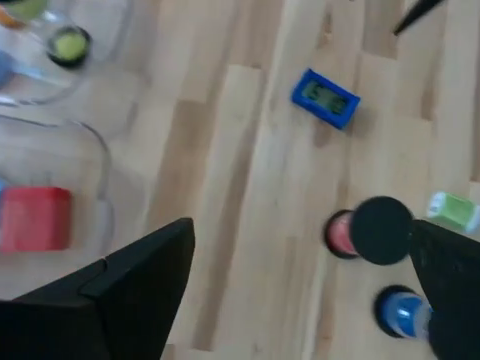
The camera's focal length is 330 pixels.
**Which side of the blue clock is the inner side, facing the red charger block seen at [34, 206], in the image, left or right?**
Left.

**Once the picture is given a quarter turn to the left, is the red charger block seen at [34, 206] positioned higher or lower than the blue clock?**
Lower.

